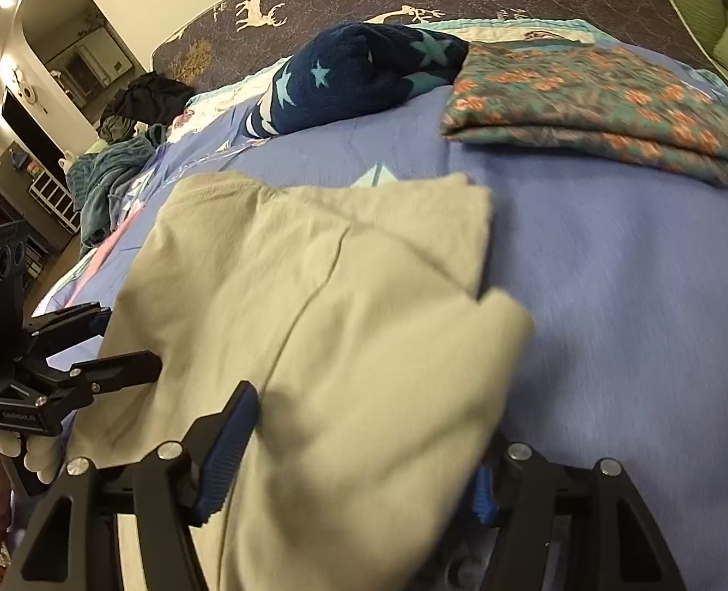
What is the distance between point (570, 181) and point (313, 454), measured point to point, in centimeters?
Around 17 centimeters, point to point.
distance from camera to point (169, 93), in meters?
Approximately 0.94 meters.
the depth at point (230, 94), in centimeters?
Looks like 80 centimeters.
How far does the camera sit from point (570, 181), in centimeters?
14 centimeters.
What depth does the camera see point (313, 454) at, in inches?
The camera is 4 inches from point (313, 454).
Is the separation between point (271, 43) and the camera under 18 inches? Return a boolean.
False
